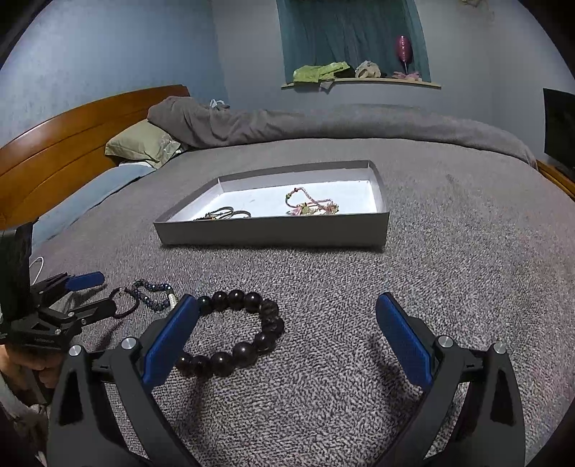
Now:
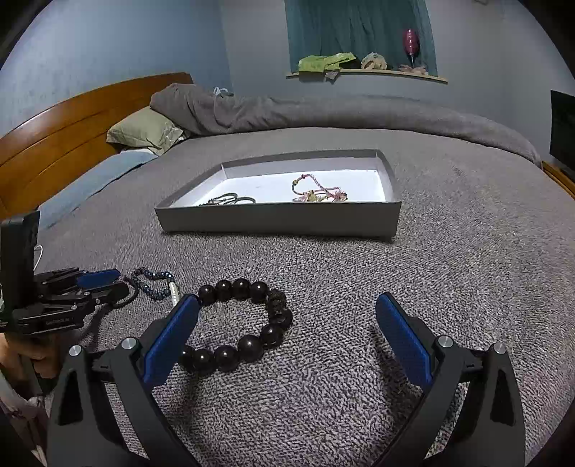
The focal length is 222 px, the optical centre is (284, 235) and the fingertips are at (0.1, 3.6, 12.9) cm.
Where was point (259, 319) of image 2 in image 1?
[253, 328]
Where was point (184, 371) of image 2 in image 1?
[183, 376]
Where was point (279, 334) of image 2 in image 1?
[271, 341]
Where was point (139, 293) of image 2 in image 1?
[139, 304]
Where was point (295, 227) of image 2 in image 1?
[288, 240]
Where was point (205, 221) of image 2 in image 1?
[202, 235]
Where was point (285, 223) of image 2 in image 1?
[279, 235]
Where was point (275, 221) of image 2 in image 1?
[269, 234]
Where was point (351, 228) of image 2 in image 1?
[342, 239]
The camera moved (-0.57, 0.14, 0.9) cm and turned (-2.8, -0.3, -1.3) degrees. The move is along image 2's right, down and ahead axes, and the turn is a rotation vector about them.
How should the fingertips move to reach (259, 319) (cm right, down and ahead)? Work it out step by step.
Match in image 1: (253, 328)
Lens distortion: small
Corrected for the turn = (253, 328) rotated by (2.8, 0.3, 1.3) degrees = (253, 315)
Shift in x = 253 - 259 = -6 px, too small to triangulate
Estimated depth: about 13.7 cm
Right of the camera: about -1.7 cm
Down from the camera: about 5.5 cm
Offset = (right, down, depth) - fingertips = (-1.7, 5.5, 13.7) - (0.1, 3.6, 12.9) = (-1.8, 1.9, 0.8) cm
Is that point where the fingertips would close? no
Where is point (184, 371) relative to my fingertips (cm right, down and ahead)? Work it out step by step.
Match in image 1: (183, 376)
Lens distortion: too large to triangulate
Estimated depth: about 11.0 cm
Right of the camera: about -6.3 cm
Down from the camera: about 8.6 cm
Offset = (right, down, depth) - fingertips = (-6.3, 8.6, 11.0) - (0.1, 3.6, 12.9) = (-6.4, 5.0, -1.9) cm
Is that point where the fingertips would close? no
